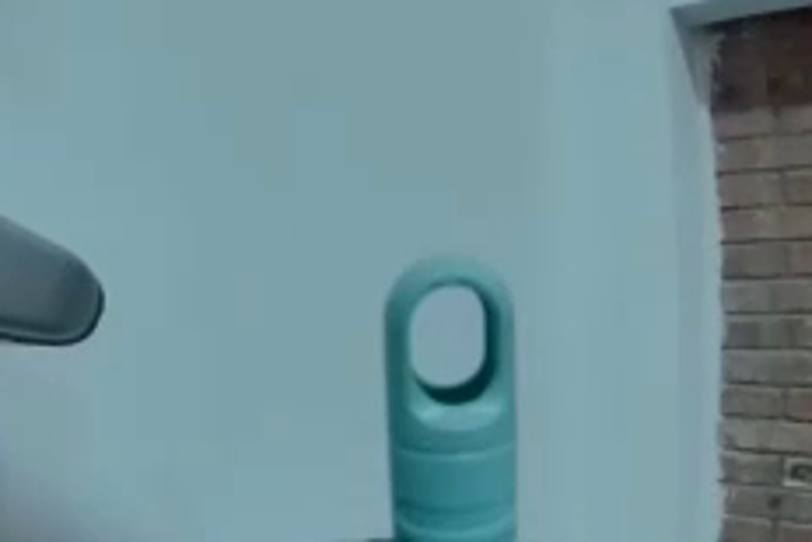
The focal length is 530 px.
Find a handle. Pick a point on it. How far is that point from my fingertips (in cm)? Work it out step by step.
Where the fingertips would meet: at (428, 523), depth ≈ 10.7 cm
Handle: at (453, 505), depth ≈ 9.2 cm
Forward = object depth − fingertip depth = 9.2 − 10.7 = -1.5 cm
Right of the fingertips ≈ 0.5 cm
Down from the fingertips ≈ -1.1 cm
Straight-line distance = √(forward² + right² + down²) = √((-1.5)² + 0.5² + (-1.1)²) = 1.9 cm
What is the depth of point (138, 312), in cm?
28.9
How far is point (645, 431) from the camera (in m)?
0.731
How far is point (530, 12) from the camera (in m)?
0.692
